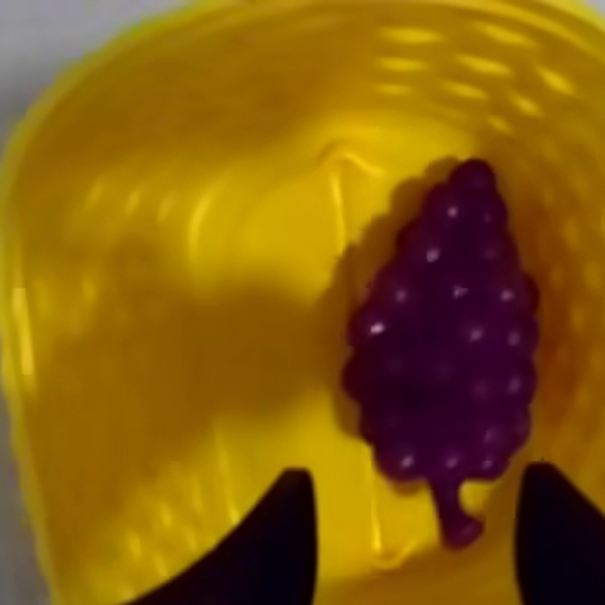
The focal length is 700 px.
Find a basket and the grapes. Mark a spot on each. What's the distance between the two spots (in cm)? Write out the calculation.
Basket: at (137, 288), depth ≈ 24.7 cm
Grapes: at (449, 332), depth ≈ 24.1 cm
Gap in the image plane ≈ 11.6 cm
Depth gap = 24.7 − 24.1 = 0.6 cm
Total distance = √(gap in the image plane² + depth gap²) = √(11.6² + 0.6²) = 11.6 cm
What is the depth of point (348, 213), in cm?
27.5
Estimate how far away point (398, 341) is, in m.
0.24
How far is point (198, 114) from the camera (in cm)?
22.0
